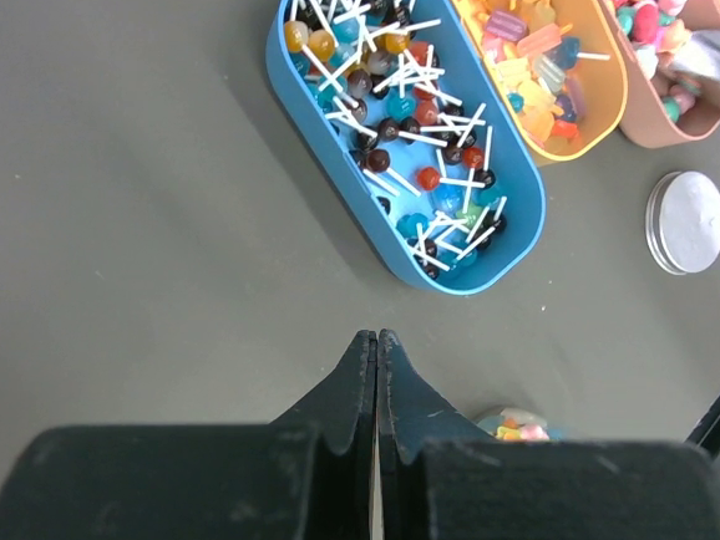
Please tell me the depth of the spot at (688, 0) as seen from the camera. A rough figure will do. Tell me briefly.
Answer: Looks like 14 in.
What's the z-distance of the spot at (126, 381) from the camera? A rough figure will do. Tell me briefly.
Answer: About 10 in.
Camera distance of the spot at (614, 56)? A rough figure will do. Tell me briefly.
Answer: 12 in, roughly.
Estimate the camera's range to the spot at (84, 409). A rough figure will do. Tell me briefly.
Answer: Looks like 9 in.
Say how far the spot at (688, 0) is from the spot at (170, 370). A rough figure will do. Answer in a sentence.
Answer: I'd say 17 in.
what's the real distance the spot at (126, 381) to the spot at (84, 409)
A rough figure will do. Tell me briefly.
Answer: Close to 1 in.
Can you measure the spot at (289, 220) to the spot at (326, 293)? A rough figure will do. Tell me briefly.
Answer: Best guess: 2 in.
